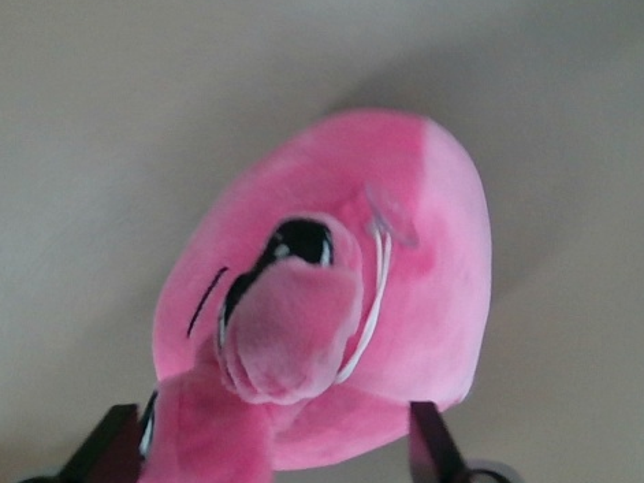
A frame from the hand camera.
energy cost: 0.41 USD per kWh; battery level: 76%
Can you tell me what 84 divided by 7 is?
It's 12.
Is the toy at pixel (327, 305) nearer to the camera than pixel (464, 51), or the other way round?
The toy at pixel (327, 305).
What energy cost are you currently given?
0.41 USD per kWh
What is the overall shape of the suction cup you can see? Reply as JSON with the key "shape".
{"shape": "round"}
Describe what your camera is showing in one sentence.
A pink plush toy with black-and-white details, a white string and a clear suction cup is seen against a plain background, with dark gripper fingers at the bottom edge.
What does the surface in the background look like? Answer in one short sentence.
It is a plain, smooth greyish-beige surface.
checking depth order, pixel (148, 29) or pixel (193, 431) nearer the camera?
Pixel (193, 431).
Report the depth value at pixel (431, 119).
29.3 centimetres.
